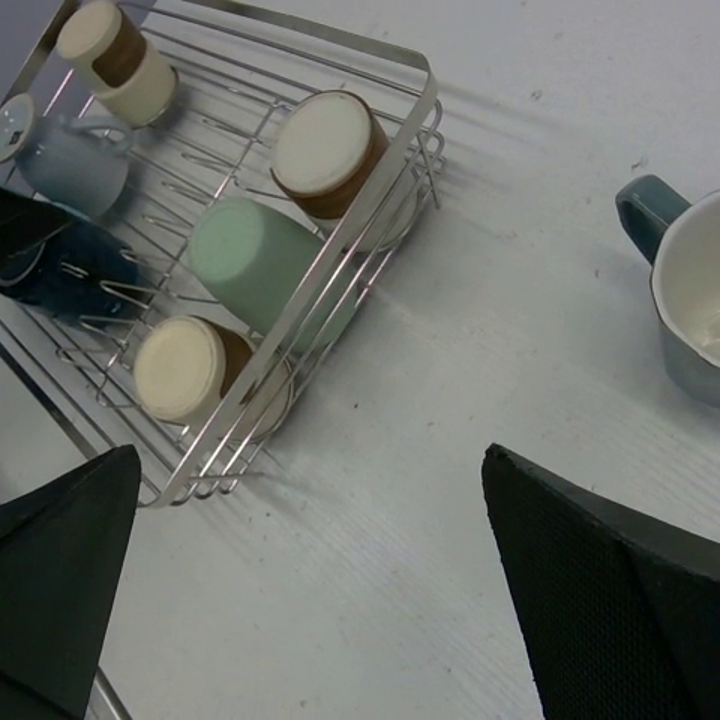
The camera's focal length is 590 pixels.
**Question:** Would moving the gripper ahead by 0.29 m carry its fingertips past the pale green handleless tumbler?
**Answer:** yep

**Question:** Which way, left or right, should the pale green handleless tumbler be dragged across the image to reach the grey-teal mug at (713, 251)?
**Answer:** right

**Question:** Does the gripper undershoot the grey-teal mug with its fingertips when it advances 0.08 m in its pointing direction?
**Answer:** yep

